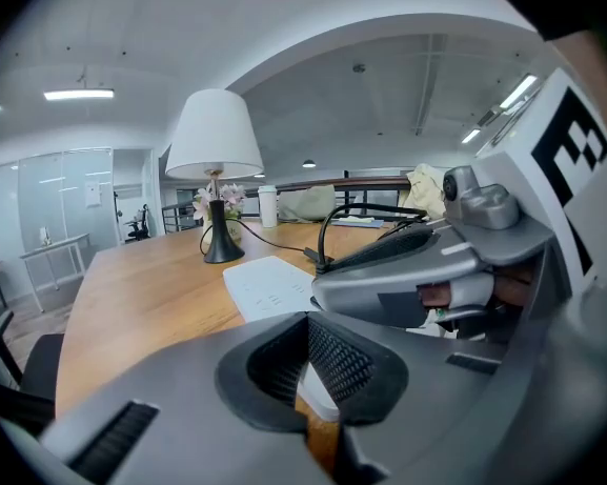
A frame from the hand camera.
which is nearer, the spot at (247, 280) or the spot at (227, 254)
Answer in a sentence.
Of the spot at (247, 280) and the spot at (227, 254), the one in front from the camera's view is the spot at (247, 280).

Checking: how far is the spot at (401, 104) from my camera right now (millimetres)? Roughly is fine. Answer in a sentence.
The spot at (401, 104) appears at a camera distance of 2599 mm.

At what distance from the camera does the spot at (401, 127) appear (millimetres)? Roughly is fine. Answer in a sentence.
The distance between the lens and the spot at (401, 127) is 3586 mm.

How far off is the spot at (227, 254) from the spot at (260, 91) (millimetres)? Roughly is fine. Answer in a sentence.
Measured point to point, the spot at (260, 91) and the spot at (227, 254) are 3744 mm apart.

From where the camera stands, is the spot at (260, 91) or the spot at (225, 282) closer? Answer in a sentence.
From the camera's viewpoint, the closer of the spot at (260, 91) and the spot at (225, 282) is the spot at (225, 282).

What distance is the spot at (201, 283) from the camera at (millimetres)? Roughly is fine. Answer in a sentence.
In camera coordinates, the spot at (201, 283) has a depth of 238 mm.

